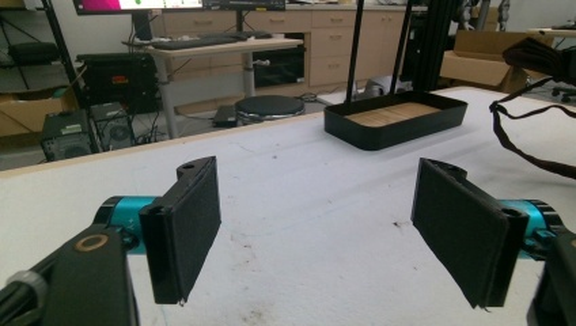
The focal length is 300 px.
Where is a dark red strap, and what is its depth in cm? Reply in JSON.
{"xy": [553, 166], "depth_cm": 28.5}
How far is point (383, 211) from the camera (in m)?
0.246
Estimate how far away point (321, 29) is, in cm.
266.7
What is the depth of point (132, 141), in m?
1.507
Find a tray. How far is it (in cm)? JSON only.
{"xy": [352, 122], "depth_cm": 35.3}
